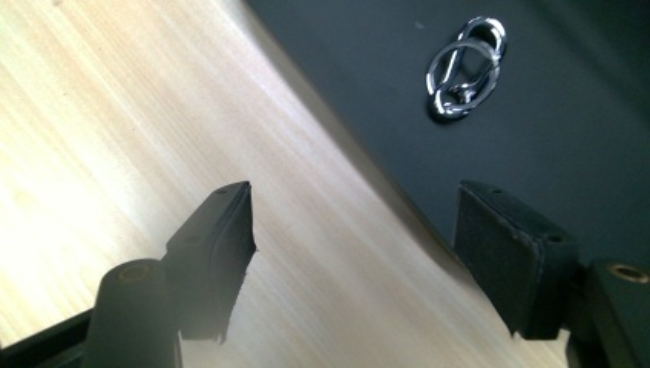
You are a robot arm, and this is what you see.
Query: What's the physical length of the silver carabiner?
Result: 4.9 cm
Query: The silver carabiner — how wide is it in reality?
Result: 2.9 cm
